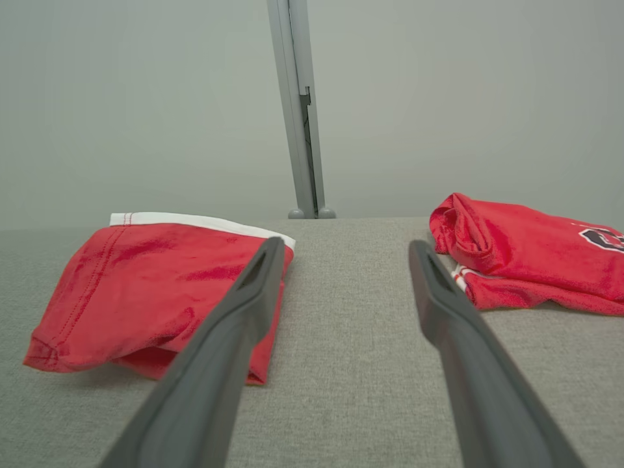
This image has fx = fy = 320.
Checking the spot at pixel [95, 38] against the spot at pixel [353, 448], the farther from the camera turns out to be the spot at pixel [95, 38].
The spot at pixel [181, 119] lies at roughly seventy centimetres from the camera.
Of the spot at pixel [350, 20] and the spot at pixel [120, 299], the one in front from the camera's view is the spot at pixel [120, 299].
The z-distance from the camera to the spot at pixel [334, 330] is twenty-five centimetres.
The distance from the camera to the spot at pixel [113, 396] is twenty-two centimetres.
